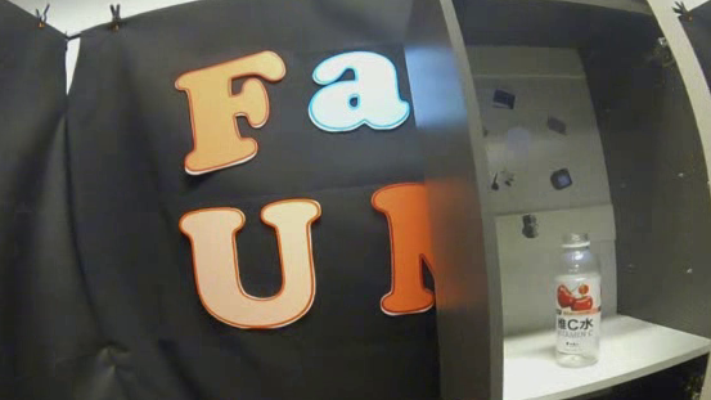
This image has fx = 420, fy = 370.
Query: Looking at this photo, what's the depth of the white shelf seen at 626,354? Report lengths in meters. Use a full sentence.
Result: The white shelf seen at 626,354 appears at a camera distance of 0.489 meters.
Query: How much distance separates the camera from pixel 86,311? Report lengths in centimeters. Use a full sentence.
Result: Relative to the camera, pixel 86,311 sits at a depth of 86.7 centimeters.
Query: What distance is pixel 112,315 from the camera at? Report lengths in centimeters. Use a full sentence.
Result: From the viewpoint of this photo, pixel 112,315 is 89.4 centimeters away.
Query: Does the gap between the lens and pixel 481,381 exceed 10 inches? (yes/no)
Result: Yes.
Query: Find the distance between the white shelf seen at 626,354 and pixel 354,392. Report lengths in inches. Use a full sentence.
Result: Taking depth into account, the white shelf seen at 626,354 and pixel 354,392 are 25.4 inches apart.
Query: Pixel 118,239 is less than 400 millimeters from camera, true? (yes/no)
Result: No.
